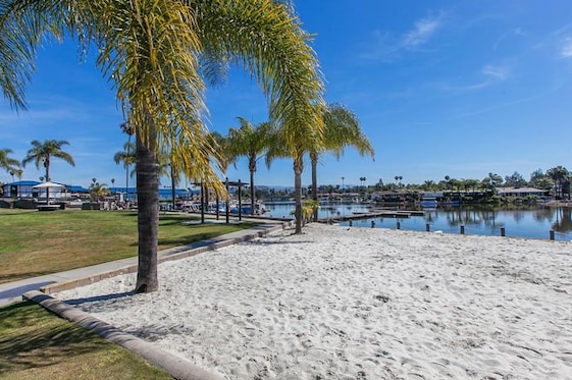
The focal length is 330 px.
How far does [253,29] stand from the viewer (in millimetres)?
5407

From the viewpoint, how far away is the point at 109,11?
12.1ft

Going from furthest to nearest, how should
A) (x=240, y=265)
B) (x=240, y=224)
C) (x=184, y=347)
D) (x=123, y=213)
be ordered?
(x=123, y=213) > (x=240, y=224) > (x=240, y=265) > (x=184, y=347)

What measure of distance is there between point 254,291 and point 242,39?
4.68m

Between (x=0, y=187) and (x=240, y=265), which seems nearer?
(x=240, y=265)

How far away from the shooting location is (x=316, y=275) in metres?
7.59

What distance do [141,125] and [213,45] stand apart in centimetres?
345

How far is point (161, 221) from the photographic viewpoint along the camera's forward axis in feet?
69.3

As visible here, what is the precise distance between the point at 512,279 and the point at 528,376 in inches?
171

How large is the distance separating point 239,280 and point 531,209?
78.4 metres

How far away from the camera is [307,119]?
233 inches

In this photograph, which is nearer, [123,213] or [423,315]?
[423,315]

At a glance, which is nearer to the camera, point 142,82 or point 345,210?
point 142,82

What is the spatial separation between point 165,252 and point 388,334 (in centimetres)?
833

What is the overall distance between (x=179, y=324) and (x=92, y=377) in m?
1.68

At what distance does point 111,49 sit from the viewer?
11.7ft

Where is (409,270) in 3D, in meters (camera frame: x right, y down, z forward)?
(2.95, 1.92, 7.78)

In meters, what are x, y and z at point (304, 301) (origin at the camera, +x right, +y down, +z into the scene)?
(0.33, 1.96, 5.83)

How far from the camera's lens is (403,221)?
36559 mm

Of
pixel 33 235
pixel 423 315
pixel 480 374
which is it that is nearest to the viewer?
pixel 480 374

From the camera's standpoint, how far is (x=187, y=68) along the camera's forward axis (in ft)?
12.0

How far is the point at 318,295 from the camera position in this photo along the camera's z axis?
6.07 meters

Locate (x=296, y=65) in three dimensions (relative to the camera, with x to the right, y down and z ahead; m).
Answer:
(0.17, -2.06, 5.40)
